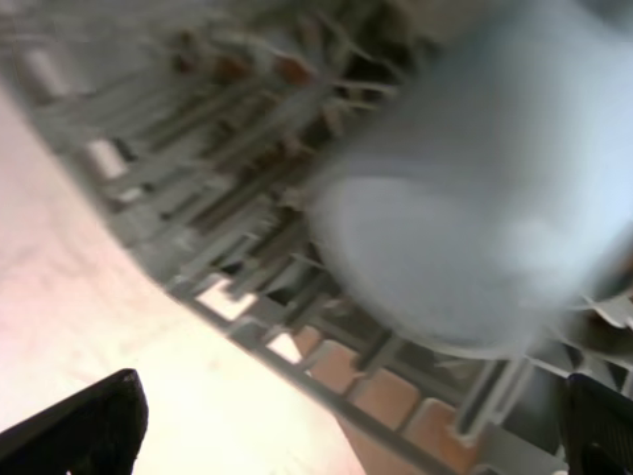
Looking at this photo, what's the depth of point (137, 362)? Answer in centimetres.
Depth: 42.6 centimetres.
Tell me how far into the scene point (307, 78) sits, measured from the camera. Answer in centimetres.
About 21.7 centimetres from the camera.
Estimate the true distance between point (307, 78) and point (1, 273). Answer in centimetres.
It comes to 27.2 centimetres.
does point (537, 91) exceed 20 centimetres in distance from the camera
No
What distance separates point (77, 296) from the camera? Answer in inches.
14.5 inches from the camera.
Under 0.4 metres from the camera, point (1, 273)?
Yes
